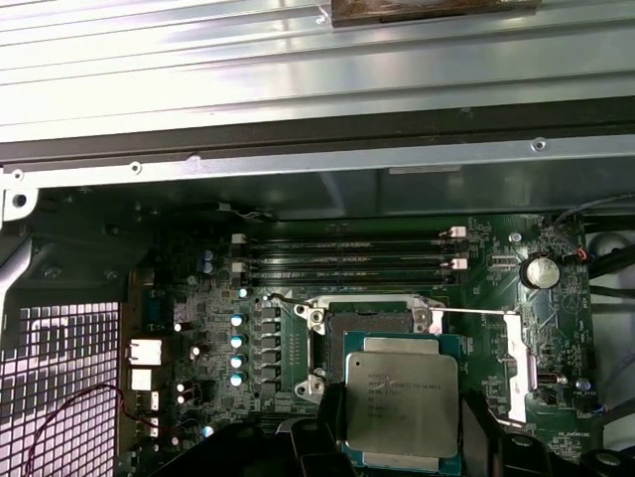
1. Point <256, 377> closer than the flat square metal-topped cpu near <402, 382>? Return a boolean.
false
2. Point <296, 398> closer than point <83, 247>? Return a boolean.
false
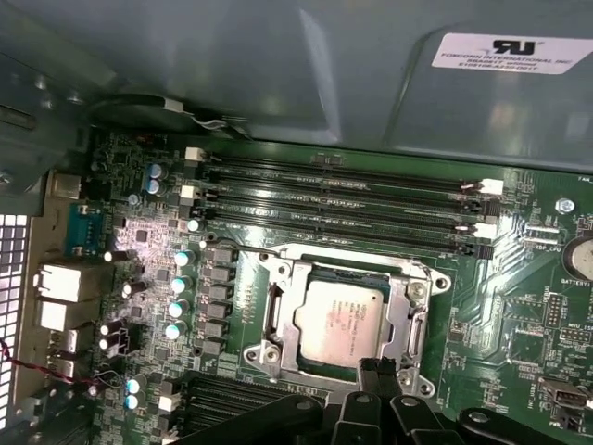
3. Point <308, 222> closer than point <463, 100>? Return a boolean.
false
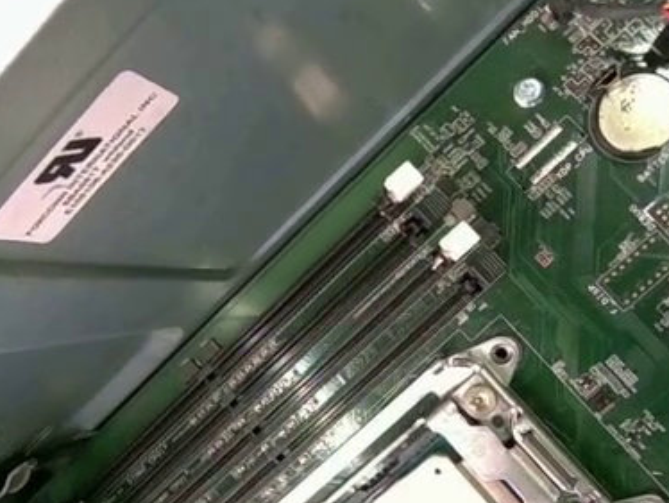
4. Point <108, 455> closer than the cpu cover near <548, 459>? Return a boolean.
false
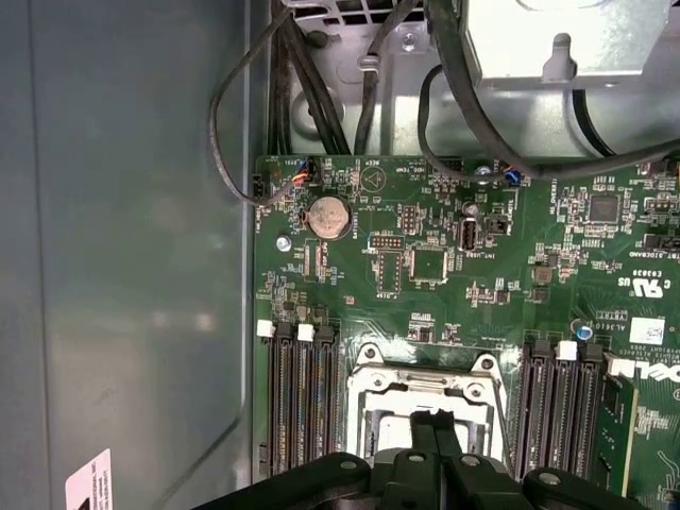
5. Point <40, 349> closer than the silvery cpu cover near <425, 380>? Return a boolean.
true
